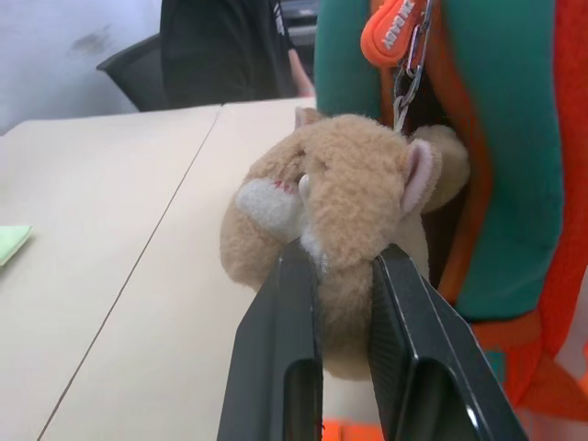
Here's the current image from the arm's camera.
Query: What depth does the camera see pixel (x=300, y=171) at?
Result: Maybe 96 mm.
Query: What margin of depth does pixel (x=139, y=104) have over pixel (x=367, y=278)?
Result: I'd say 779 mm.
Query: Pixel (x=209, y=122) vs pixel (x=555, y=91), which is nearer the lens?
Result: Going with pixel (x=555, y=91).
Query: Less than 50 mm from the camera: is that where the plush animal located at (x=340, y=207) is? Write 1 for yes and 0 for no.
Result: 0
